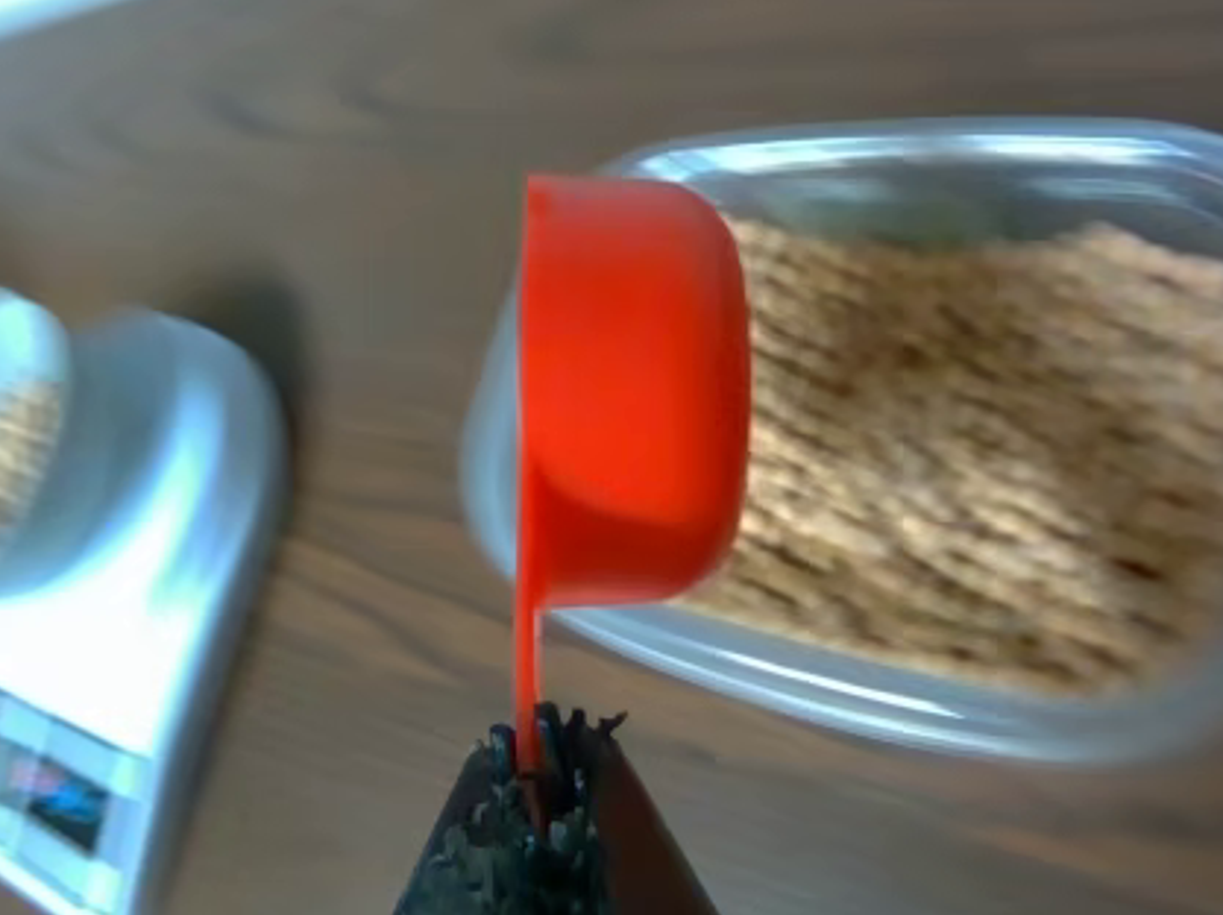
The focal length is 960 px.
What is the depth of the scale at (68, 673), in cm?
36.2
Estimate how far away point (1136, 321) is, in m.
0.182
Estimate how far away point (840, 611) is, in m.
0.202
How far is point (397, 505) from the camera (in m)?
0.336
